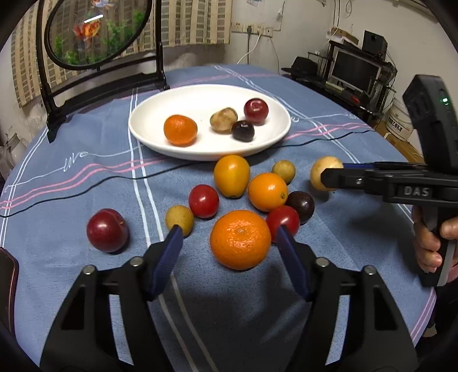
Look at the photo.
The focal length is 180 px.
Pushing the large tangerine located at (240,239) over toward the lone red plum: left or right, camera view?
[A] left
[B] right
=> A
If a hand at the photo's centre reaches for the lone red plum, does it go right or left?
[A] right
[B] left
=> B
